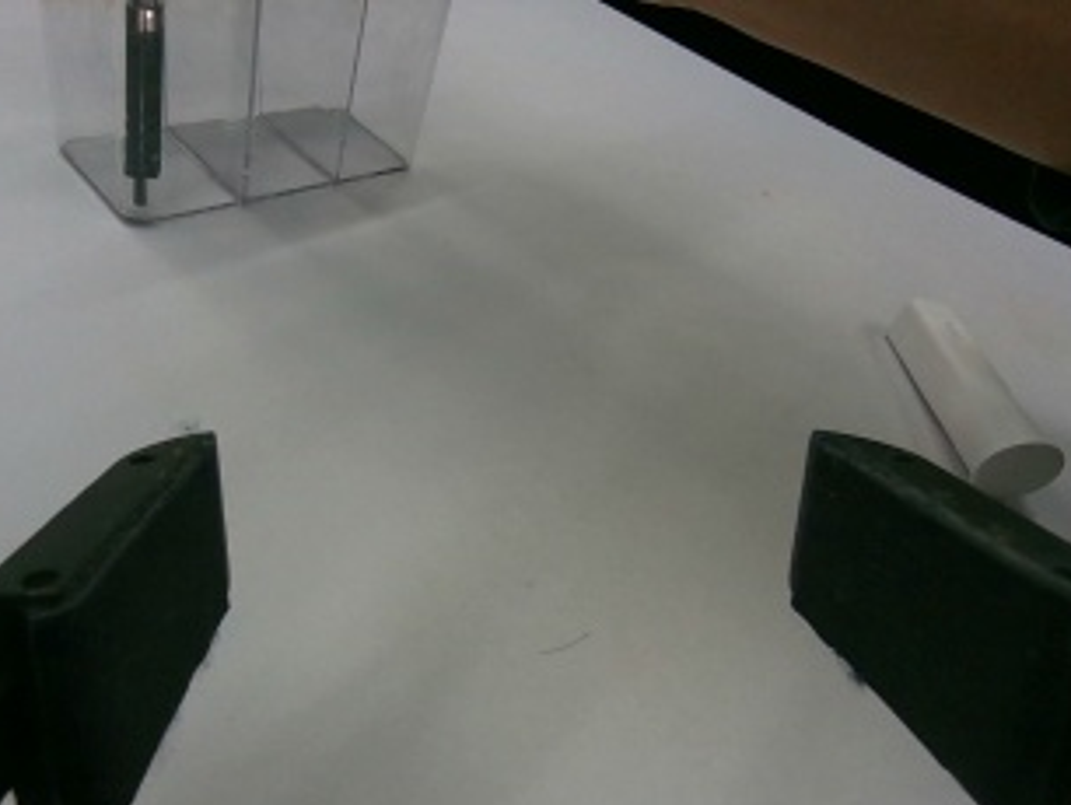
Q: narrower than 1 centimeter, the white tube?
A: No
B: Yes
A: A
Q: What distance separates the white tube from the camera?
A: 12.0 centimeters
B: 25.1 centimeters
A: B
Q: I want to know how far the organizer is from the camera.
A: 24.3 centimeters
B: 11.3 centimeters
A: A
